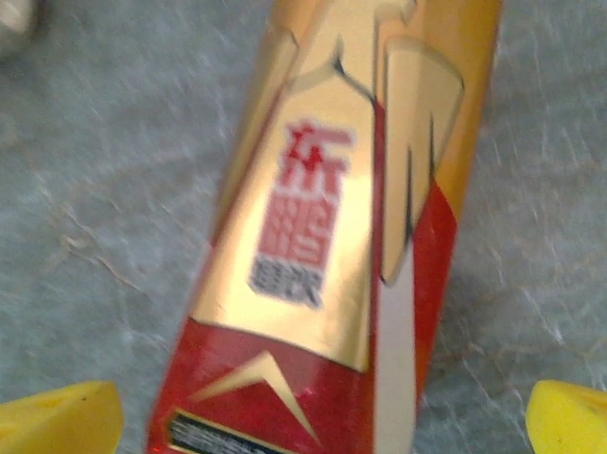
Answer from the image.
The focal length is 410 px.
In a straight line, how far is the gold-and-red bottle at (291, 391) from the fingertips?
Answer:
That's about 1.7 centimeters.
